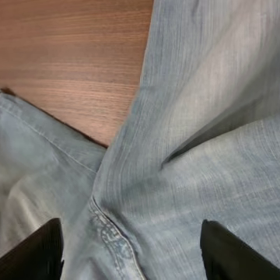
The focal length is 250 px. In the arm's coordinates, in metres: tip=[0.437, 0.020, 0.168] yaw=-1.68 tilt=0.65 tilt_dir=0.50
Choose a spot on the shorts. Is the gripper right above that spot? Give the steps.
Shorts: at (218, 132)
Spot straight below the gripper: (207, 188)
Offset right in the image ≈ 0.011 m
Offset up in the image ≈ 0.057 m
Image right, in the arm's axes = (cos(yaw), sin(yaw)) = (cos(-1.68), sin(-1.68)) = (-0.109, -0.994)
Image up, in the arm's axes = (-sin(yaw), cos(yaw)) = (0.994, -0.109)
Move = offset right * image right + offset up * image up = 0.011 * (-0.109, -0.994) + 0.057 * (0.994, -0.109) = (0.055, -0.017) m
New position = tip + move = (0.437, 0.020) + (0.055, -0.017) = (0.492, 0.003) m
Length of the move = sqrt(0.055^2 + (-0.017)^2) = 0.058 m
Lined up (within 0.02 m)? 0.058 >= 0.02, so no
